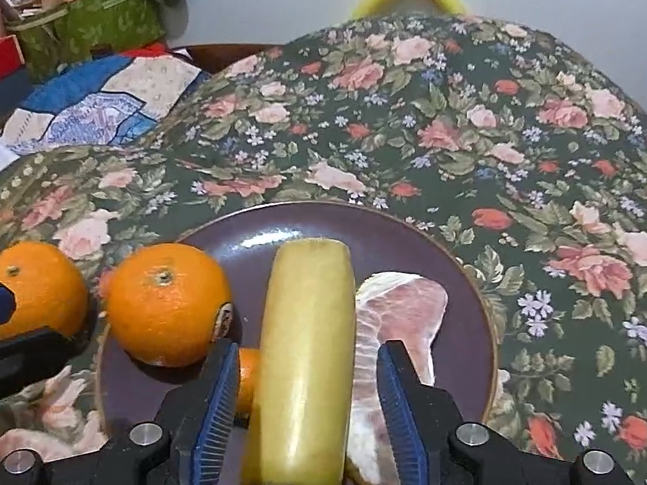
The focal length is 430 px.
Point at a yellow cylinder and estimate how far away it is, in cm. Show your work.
Position in the image: (307, 365)
Endpoints: (254, 375), (352, 385)
Size in pixels = sqrt((352 - 254)**2 + (385 - 375)**2) = 99 px
Actual size ~ 3.6 cm
Depth = focal length * actual size / size in pixels = 430 * 3.6 / 99 = 15.6 cm
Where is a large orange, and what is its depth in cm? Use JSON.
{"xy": [38, 285], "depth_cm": 19.4}
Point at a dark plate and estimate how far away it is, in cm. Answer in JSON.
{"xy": [247, 233], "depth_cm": 25.8}
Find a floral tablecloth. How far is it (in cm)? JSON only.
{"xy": [561, 177], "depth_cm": 32.8}
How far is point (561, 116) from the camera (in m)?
0.414
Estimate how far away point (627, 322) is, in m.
0.197
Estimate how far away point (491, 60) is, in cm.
46.7
